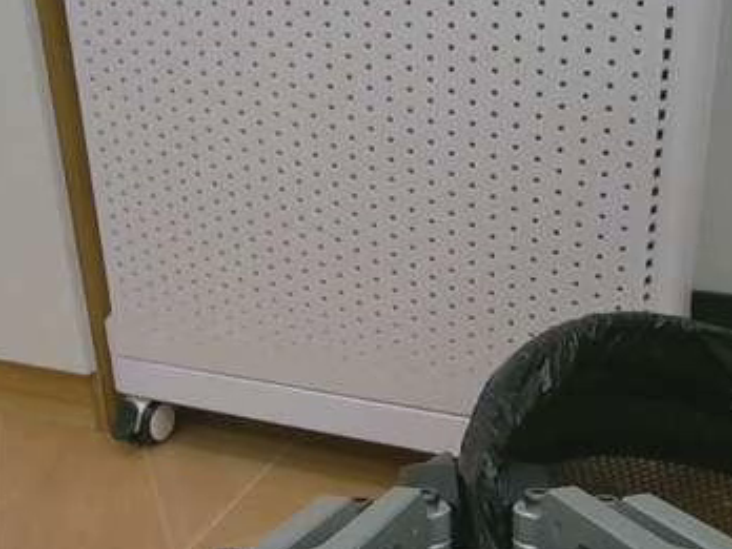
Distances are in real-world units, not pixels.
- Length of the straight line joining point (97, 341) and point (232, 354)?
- 16.0 centimetres
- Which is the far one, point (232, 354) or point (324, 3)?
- Point (232, 354)
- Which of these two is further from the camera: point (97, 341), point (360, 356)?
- Point (97, 341)
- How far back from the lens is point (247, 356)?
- 78.9 centimetres
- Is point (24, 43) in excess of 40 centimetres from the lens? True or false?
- True
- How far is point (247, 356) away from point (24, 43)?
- 34.4 centimetres
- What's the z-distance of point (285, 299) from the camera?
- 75.1 centimetres
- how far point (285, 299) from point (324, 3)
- 25.8 centimetres
